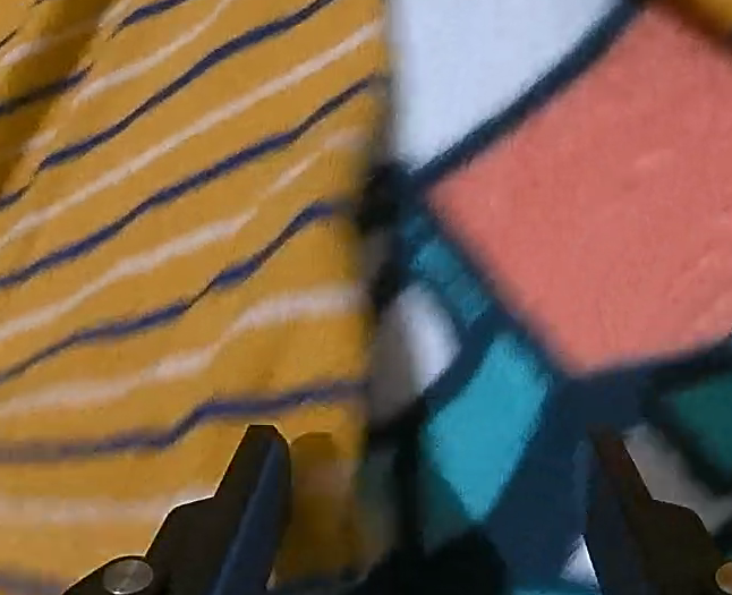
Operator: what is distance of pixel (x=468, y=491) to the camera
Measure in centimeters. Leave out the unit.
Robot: 15.7
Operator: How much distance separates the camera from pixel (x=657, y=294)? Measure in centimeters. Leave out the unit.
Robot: 14.2
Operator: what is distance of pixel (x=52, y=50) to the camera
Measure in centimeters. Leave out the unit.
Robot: 26.0
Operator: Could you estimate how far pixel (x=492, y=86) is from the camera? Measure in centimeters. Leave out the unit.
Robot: 17.3
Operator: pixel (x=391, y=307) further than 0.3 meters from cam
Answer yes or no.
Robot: No.
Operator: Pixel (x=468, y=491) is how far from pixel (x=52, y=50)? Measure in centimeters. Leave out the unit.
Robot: 23.9
